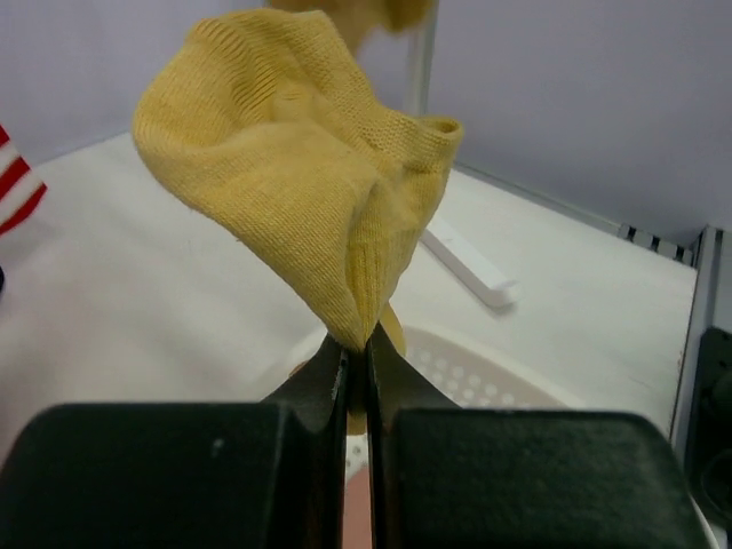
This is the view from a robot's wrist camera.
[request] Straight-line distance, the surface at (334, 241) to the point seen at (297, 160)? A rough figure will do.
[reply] 18 mm
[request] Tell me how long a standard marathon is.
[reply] A standard marathon is 42.195 kilometres long, or about 26.2 miles.
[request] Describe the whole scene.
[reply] A black gripper holds up a bunched yellow knitted item that looks like a sock, over a white container with small holes. Behind it is a white surface with a white bar-shaped object on it, backed by plain greyish panels. Something with red and white stripes shows at the left edge, and a blurry tan shape is at the top.
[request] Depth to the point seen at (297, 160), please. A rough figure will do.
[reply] 89 mm
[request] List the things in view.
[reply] A black gripper, yellow knitted fabric, a white container with holes, a white bar-shaped object, something red-and-white striped, a blurry tan shape, a white surface and greyish panels.
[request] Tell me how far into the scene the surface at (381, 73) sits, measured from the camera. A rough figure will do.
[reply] 721 mm
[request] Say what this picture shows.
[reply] A dark two-fingered gripper is pinching a piece of yellow knitted fabric above a white surface.
